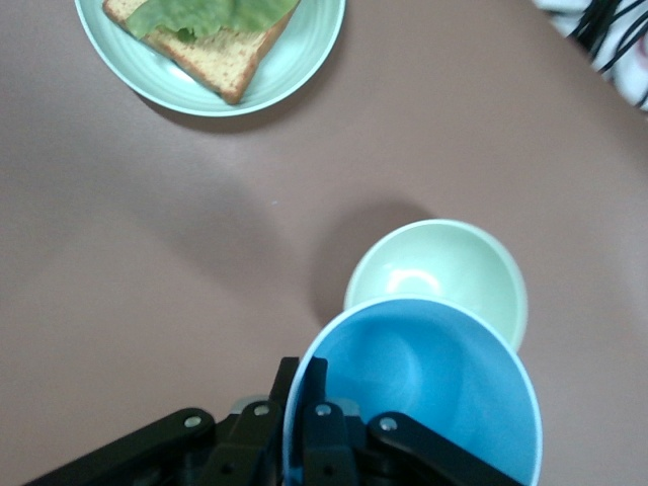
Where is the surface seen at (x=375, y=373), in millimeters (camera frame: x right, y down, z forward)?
(24, 63, 198)

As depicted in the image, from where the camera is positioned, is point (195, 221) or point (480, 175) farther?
point (480, 175)

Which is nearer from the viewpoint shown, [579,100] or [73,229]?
[73,229]

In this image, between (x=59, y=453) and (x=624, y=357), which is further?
(x=624, y=357)

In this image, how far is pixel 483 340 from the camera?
14.9cm

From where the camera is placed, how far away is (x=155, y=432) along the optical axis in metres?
0.106

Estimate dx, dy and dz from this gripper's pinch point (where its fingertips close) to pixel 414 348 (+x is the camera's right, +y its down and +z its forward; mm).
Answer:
(53, -12, 29)

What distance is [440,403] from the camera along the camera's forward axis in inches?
7.13

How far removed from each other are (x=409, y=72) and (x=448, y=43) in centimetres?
4.3

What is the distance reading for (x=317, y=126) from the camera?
1.068ft

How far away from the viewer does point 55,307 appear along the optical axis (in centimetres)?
30.9

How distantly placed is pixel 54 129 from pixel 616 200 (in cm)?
48.3

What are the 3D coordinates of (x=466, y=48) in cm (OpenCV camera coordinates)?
(12.0, -17.2, 33.6)

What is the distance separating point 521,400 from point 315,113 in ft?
0.857

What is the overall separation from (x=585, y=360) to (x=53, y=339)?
45.8 centimetres

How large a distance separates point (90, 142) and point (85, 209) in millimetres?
53

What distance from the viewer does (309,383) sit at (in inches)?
5.50

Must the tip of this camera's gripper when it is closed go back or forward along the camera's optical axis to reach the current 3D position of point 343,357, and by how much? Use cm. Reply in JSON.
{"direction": "forward", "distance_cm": 2.9}

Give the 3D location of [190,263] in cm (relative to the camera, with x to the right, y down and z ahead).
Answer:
(-11.1, 1.3, 31.8)

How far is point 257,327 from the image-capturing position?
0.325m

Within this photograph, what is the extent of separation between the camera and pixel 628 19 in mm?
351

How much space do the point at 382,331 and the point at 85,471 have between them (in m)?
0.135

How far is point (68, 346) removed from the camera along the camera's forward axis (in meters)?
0.311

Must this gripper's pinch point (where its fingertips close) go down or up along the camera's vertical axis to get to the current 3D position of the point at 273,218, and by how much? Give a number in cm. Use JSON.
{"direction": "up", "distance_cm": 8.6}

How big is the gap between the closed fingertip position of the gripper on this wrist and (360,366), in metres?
0.042
